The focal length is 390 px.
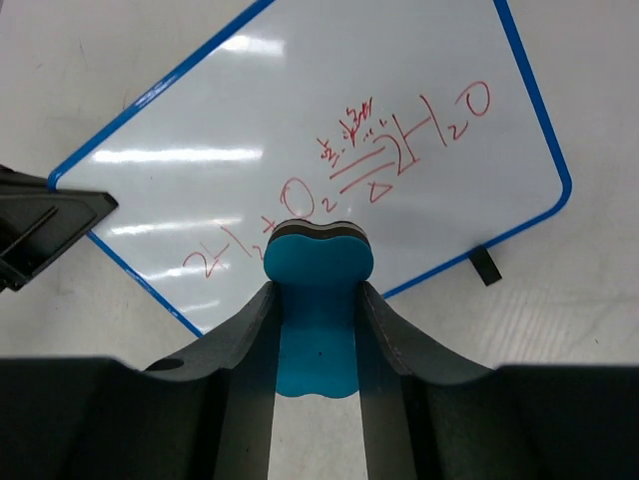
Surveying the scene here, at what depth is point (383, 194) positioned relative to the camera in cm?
26.4

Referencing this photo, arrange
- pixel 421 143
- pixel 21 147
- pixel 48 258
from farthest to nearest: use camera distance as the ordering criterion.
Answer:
pixel 21 147 > pixel 48 258 > pixel 421 143

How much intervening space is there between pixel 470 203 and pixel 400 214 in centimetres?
4.8

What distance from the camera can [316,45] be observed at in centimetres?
21.8

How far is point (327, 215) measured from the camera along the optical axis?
0.27 m

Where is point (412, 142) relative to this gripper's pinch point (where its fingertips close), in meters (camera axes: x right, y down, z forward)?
(0.060, -0.083, 0.097)

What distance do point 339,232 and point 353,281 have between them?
0.061ft

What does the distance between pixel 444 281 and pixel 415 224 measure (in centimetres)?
6.7

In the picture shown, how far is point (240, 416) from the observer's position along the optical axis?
0.202 feet

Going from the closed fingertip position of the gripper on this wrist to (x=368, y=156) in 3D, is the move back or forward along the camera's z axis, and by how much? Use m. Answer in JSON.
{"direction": "forward", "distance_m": 0.101}

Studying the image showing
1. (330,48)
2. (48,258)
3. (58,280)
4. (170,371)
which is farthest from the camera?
(58,280)

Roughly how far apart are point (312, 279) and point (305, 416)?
9.89 inches

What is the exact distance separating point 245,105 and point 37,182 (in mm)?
155

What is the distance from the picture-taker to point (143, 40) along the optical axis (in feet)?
1.43

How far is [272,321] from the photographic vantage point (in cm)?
10.1

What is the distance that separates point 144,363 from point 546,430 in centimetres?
44.6

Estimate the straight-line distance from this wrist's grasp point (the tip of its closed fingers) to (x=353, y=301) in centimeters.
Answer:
1.5

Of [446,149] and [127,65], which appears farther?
[127,65]

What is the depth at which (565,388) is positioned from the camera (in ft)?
0.11

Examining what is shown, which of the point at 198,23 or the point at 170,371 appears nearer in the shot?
the point at 170,371

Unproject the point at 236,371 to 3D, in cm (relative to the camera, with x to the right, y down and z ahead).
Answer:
(-1.5, 2.2, 6.9)

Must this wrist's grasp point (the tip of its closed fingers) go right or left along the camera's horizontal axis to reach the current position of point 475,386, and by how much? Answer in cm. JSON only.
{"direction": "right", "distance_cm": 1.7}

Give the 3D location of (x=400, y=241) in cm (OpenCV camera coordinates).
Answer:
(5.8, -0.3, 28.3)

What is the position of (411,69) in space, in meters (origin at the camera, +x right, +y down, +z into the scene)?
(0.053, -0.102, 0.225)

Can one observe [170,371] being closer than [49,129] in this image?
Yes

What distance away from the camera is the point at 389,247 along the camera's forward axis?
28.5 centimetres

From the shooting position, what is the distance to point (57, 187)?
0.844 feet
